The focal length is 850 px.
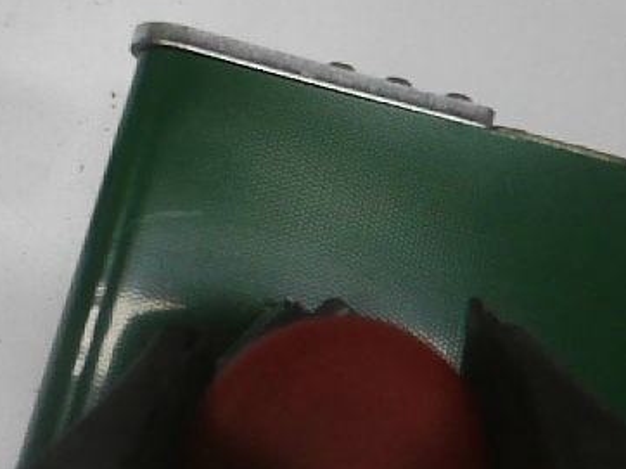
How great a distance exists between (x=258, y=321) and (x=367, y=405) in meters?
0.072

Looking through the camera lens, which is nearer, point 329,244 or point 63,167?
point 329,244

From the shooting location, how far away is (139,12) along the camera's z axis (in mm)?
254

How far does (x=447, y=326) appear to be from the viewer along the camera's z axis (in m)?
0.181

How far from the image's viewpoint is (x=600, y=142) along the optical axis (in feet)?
0.869

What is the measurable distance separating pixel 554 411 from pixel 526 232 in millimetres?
101

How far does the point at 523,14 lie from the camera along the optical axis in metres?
0.268

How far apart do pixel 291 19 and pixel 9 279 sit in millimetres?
111

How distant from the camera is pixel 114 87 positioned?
25.0cm

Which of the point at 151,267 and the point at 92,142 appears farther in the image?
the point at 92,142

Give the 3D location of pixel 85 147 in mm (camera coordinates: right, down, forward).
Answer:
(-65, -25, 247)

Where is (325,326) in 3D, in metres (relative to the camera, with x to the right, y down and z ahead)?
(0.002, 0.012, 0.113)

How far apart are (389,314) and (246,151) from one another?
0.046 meters

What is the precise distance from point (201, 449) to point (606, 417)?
45 millimetres

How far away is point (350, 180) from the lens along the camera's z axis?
183 millimetres

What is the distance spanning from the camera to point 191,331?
114mm

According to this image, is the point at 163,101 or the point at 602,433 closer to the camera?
the point at 602,433

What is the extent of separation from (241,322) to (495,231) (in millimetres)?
58

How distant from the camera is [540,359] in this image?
0.101 metres

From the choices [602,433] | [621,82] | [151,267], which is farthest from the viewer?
[621,82]

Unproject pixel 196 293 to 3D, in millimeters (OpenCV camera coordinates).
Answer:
(-24, 12, 176)

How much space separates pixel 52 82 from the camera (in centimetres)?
24.8

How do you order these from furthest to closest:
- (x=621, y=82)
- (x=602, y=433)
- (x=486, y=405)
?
(x=621, y=82), (x=486, y=405), (x=602, y=433)
